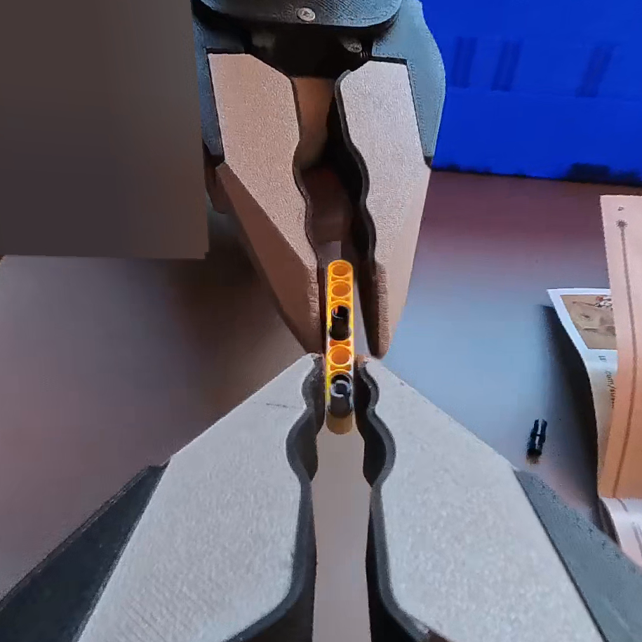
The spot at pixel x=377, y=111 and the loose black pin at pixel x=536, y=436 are 13.1 cm apart.
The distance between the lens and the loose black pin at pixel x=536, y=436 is 21.4 cm.
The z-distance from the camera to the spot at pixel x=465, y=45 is 30.8 cm.
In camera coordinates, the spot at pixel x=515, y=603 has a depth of 6.6 cm.
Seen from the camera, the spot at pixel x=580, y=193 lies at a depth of 35.6 cm.
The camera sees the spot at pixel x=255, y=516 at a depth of 8.2 cm.
